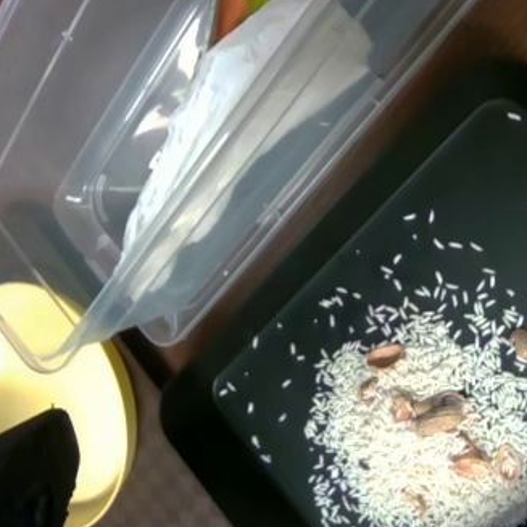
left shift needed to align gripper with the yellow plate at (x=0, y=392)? Yes
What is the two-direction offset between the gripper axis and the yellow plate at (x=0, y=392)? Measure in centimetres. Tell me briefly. You'd move 26.0 cm to the left and 18.9 cm down.
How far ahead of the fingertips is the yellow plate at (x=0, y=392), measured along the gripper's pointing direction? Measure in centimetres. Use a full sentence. Along where the gripper points, the separation between its tips and the yellow plate at (x=0, y=392) is 25.8 cm.
